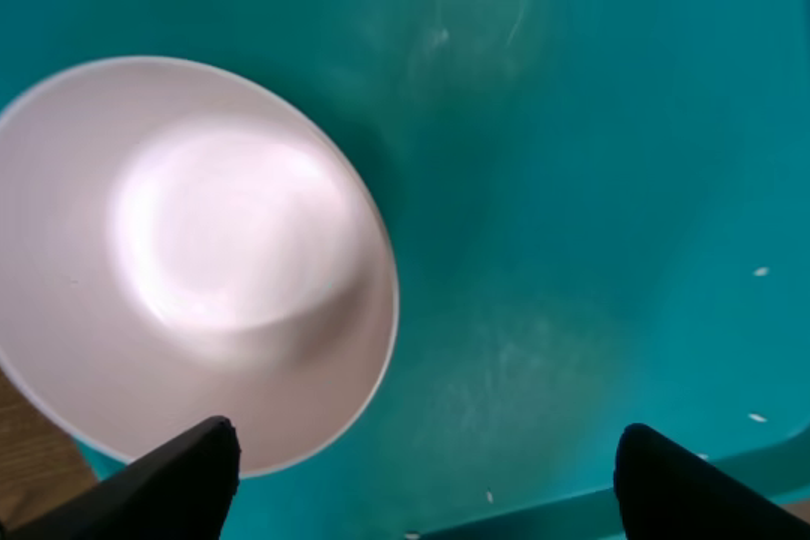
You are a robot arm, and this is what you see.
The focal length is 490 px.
fingertip approach distance the teal tray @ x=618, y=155: 3.7 inches.
the teal tray lateral offset from jaws: 2.5 inches to the right.
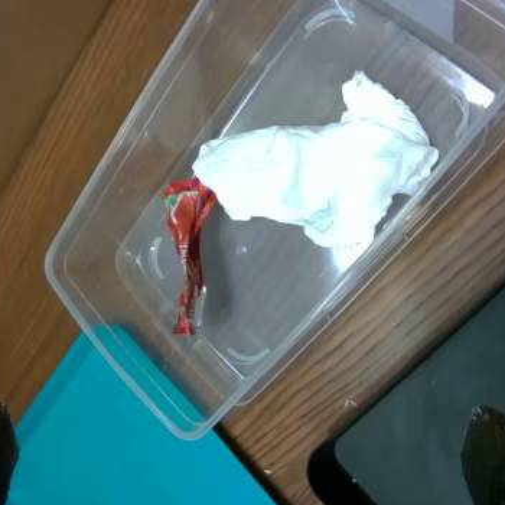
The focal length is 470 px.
fingertip approach distance the white tissue: 10.2 inches.
the white tissue lateral offset from jaws: 2.2 inches to the right.
